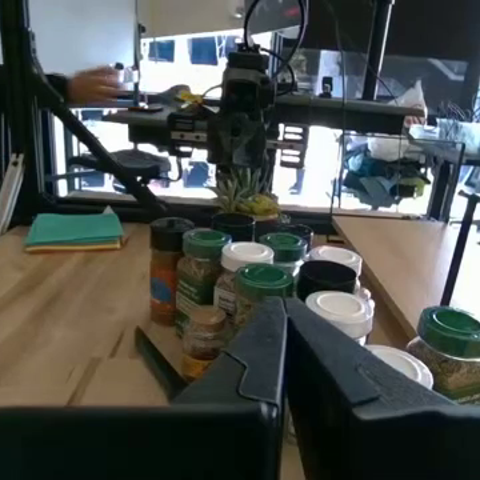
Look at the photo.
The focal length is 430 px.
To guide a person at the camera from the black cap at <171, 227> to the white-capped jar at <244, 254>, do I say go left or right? Right.
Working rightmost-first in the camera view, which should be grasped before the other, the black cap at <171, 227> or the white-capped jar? The white-capped jar.
